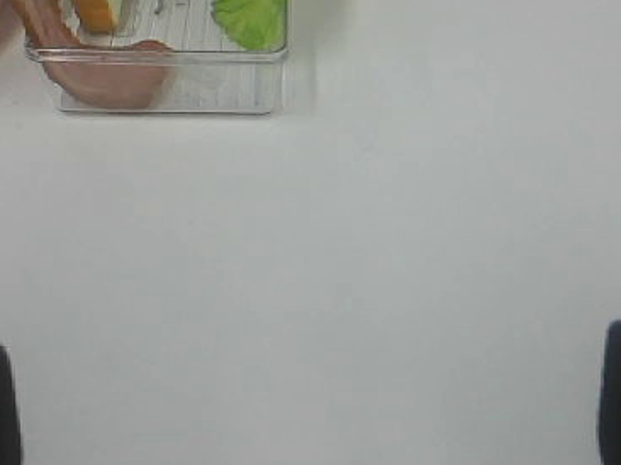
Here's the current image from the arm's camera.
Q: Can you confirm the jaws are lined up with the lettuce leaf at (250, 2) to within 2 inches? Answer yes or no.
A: yes
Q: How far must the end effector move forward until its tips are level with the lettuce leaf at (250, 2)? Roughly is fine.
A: about 15 inches
